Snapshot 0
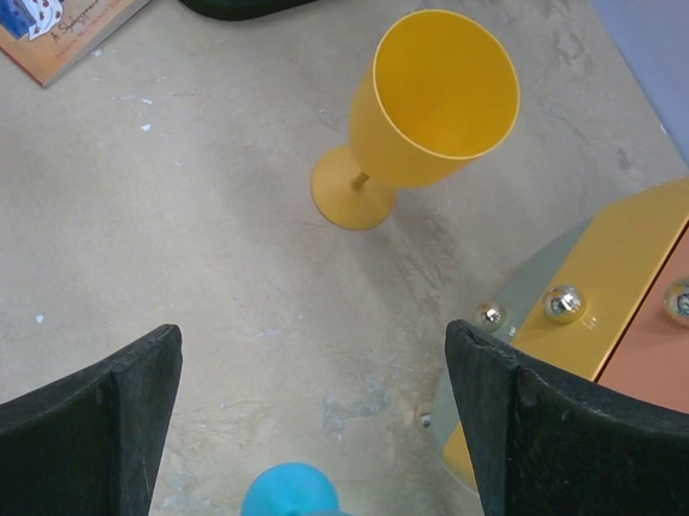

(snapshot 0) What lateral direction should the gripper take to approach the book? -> Left
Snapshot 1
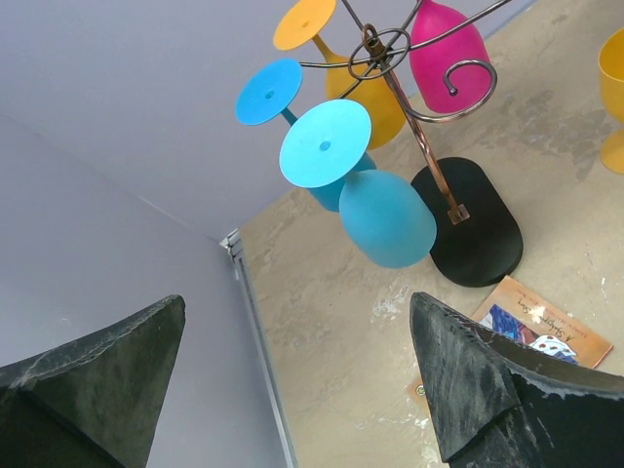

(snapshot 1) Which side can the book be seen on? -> Right
